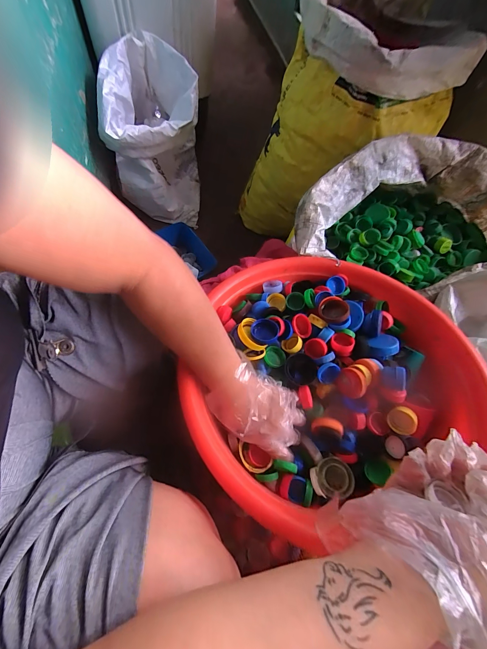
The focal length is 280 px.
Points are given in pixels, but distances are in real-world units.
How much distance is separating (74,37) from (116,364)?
0.765 metres

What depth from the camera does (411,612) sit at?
19.6cm

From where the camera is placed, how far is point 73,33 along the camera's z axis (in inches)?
21.25

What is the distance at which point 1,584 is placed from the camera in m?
0.207

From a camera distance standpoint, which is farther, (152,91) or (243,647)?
(152,91)

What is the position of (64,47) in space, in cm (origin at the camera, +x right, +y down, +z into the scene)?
(-38.6, -59.8, 51.6)

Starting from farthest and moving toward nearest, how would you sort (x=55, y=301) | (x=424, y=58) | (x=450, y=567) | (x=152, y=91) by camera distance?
(x=152, y=91) > (x=424, y=58) > (x=55, y=301) > (x=450, y=567)

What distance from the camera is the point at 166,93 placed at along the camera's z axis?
0.756 meters

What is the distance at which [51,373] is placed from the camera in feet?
1.018

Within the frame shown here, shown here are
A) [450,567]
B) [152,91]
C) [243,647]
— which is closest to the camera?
[243,647]

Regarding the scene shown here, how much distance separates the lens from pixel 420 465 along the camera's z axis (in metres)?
0.268

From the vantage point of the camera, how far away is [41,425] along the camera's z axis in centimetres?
29.0

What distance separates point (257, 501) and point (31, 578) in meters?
0.190

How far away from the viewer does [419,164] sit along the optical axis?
0.546 m

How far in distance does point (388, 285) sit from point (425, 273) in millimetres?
157

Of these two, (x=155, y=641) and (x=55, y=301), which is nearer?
(x=155, y=641)

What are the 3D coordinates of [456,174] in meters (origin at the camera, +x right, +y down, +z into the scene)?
(0.401, -0.292, 0.541)

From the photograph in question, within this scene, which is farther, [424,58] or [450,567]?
[424,58]

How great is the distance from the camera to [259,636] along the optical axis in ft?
0.592

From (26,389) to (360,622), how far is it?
0.332 m

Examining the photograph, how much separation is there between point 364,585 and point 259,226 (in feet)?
2.747

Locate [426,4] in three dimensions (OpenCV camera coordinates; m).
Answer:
(0.472, -0.838, 0.694)

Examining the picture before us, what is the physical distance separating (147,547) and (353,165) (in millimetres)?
609
